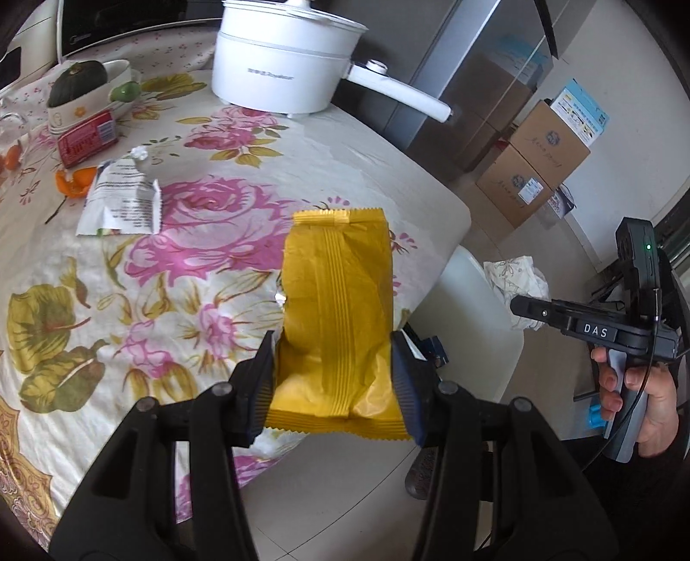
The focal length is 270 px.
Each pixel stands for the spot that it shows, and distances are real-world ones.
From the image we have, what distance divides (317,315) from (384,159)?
0.339 metres

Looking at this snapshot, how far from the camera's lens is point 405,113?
0.474 m

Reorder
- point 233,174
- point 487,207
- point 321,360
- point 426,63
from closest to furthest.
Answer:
point 321,360
point 233,174
point 426,63
point 487,207

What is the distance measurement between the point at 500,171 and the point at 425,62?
918mm

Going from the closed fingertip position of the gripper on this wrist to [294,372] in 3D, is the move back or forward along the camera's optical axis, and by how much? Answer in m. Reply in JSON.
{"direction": "back", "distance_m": 0.025}

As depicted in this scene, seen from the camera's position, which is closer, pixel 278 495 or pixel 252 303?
pixel 252 303

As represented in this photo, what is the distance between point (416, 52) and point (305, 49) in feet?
0.907

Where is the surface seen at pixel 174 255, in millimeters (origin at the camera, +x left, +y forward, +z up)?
(136, 197, 14)

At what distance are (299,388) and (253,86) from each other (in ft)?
1.228

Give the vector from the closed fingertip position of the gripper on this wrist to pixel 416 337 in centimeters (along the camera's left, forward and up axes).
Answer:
(-18.4, 42.4, -11.1)

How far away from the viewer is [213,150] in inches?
10.73

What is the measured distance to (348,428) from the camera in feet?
0.335

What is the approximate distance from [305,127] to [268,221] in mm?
208

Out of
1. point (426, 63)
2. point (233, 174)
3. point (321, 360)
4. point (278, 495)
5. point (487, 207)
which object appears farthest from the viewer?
point (487, 207)

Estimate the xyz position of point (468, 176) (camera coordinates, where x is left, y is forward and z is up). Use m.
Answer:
(-0.701, 1.186, 0.495)

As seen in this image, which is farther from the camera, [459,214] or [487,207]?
[487,207]

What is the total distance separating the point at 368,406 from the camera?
0.102 meters

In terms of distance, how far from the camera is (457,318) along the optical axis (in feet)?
1.542

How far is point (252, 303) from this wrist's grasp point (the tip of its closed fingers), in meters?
0.092

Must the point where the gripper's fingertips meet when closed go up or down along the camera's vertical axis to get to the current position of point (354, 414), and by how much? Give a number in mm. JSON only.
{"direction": "down", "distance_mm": 27}

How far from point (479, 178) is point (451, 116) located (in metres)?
0.939

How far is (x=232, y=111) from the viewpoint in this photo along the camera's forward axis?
328mm

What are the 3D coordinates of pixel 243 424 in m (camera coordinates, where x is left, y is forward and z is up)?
(0.027, 0.065, -0.045)

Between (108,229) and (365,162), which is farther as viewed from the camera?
(365,162)

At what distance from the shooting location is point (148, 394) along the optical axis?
5.45 inches

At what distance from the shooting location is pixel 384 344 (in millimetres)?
110

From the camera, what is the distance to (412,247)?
0.289 meters
